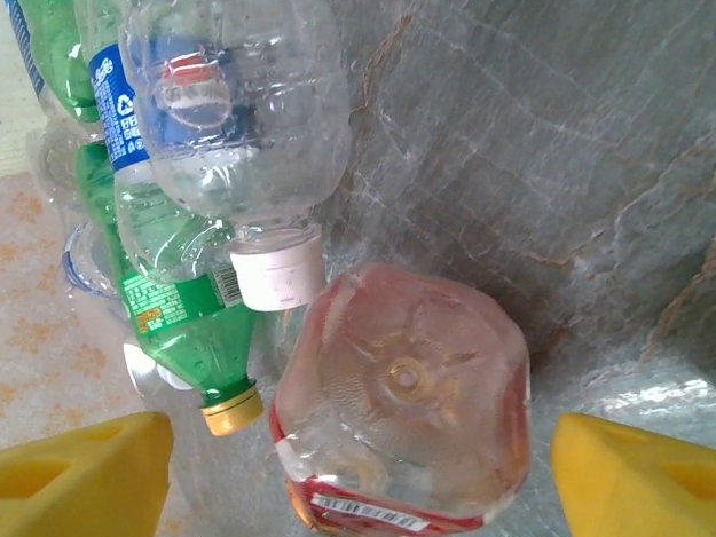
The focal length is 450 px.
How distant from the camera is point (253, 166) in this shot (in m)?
0.13

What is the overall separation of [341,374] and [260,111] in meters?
0.08

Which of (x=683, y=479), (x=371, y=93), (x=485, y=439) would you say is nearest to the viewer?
(x=683, y=479)

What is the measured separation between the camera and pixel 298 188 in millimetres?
140

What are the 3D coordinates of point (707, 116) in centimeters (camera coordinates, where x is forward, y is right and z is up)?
(8.1, 6.4, 2.8)

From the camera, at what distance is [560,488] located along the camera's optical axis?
92mm

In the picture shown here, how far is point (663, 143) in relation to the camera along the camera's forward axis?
8.7 cm

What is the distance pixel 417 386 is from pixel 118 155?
0.14 meters

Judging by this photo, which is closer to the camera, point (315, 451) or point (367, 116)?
point (315, 451)

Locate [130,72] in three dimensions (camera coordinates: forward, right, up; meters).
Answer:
(0.130, -0.067, 0.057)

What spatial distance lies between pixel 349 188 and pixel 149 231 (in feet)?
0.25

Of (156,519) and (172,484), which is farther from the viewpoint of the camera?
(172,484)

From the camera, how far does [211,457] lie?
444 millimetres

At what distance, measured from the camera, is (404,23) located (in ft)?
0.41

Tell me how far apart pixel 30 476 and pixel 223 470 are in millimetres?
391

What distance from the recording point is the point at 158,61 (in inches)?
4.78

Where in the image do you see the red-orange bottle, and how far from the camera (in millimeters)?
[403,396], 95 millimeters

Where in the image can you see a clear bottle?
[233,123]

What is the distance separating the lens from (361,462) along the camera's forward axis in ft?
0.29
